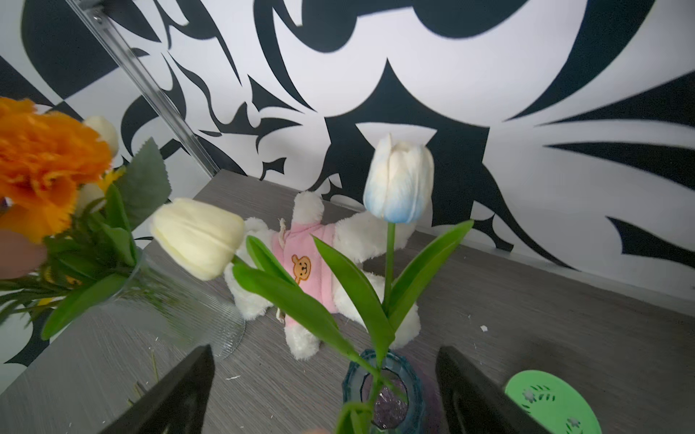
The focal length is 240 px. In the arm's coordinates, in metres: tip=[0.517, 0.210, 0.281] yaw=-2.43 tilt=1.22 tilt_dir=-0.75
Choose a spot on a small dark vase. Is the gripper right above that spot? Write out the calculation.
Small dark vase: at (399, 416)
Spot straight below the gripper: (381, 406)
Offset right in the picture: about 0.012 m
Offset up in the picture: about -0.005 m
Picture right, in the arm's axes = (cos(yaw), sin(yaw)) = (cos(-2.43), sin(-2.43)) = (-0.757, -0.653)
Picture up, in the arm's axes = (-sin(yaw), cos(yaw)) = (0.653, -0.757)
Move = offset right * picture right + offset up * picture up = 0.012 * (-0.757, -0.653) + (-0.005) * (0.653, -0.757) = (-0.012, -0.004) m
Target = tip + move = (0.517, 0.210) + (-0.012, -0.004) = (0.505, 0.206) m
Length of the move = sqrt((-0.012)^2 + (-0.004)^2) = 0.013 m
Lined up (within 0.02 m)? 0.013 < 0.02, so yes
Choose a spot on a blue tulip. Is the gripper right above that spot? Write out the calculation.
Blue tulip: at (401, 169)
Spot straight below the gripper: (381, 406)
Offset right in the picture: about 0.039 m
Offset up in the picture: about 0.073 m
Picture right, in the arm's axes = (cos(yaw), sin(yaw)) = (cos(-2.43), sin(-2.43)) = (-0.757, -0.653)
Picture up, in the arm's axes = (-sin(yaw), cos(yaw)) = (0.653, -0.757)
Move = offset right * picture right + offset up * picture up = 0.039 * (-0.757, -0.653) + 0.073 * (0.653, -0.757) = (0.018, -0.081) m
Target = tip + move = (0.517, 0.210) + (0.018, -0.081) = (0.535, 0.129) m
Length of the move = sqrt(0.018^2 + (-0.081)^2) = 0.083 m
Lined up (within 0.02 m)? 0.083 >= 0.02, so no
